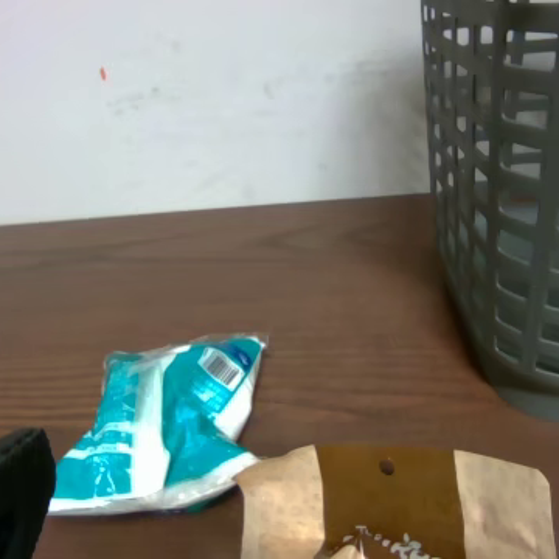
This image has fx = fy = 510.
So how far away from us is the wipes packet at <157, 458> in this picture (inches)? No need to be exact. About 10 inches from the camera.
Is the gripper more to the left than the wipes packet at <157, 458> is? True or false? false
